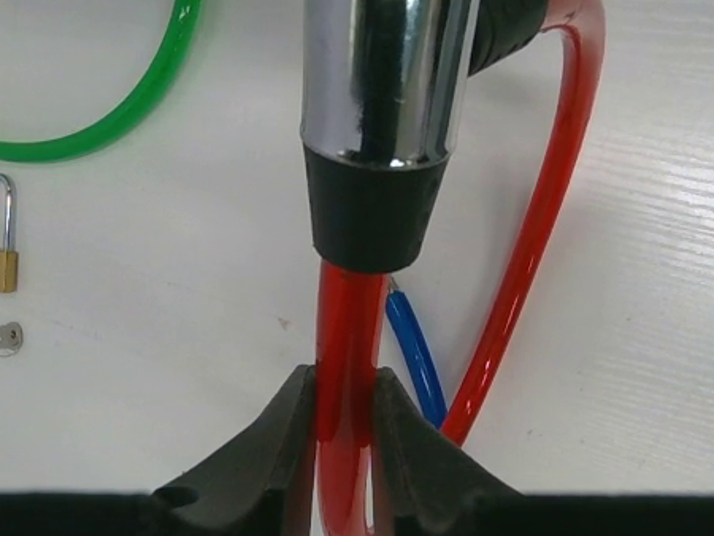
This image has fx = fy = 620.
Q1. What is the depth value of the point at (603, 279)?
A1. 26.7 centimetres

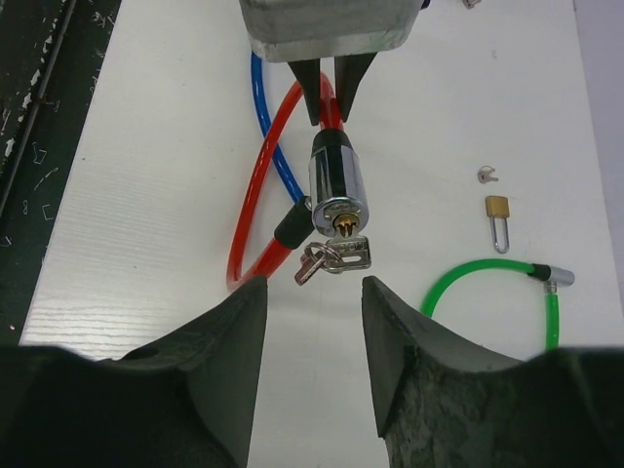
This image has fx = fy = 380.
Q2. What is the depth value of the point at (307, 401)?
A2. 34.8 centimetres

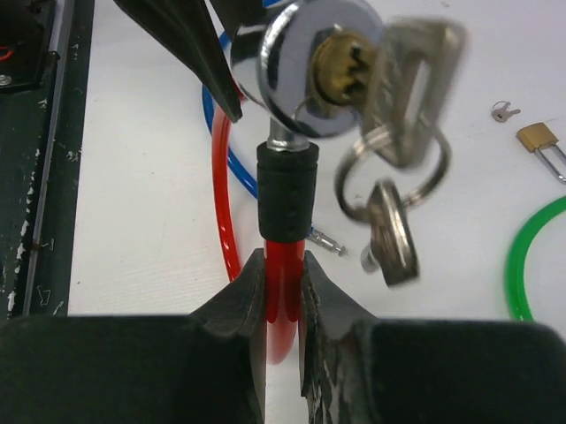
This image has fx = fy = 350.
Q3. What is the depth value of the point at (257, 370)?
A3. 8.3 centimetres

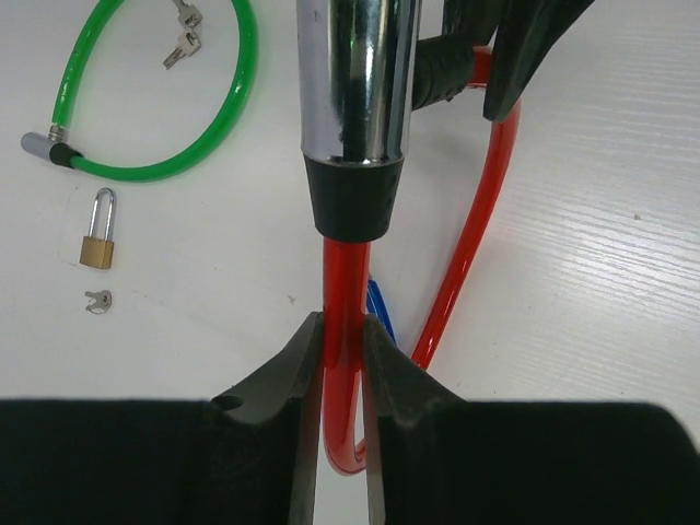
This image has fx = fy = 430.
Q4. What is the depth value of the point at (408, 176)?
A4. 28.7 centimetres

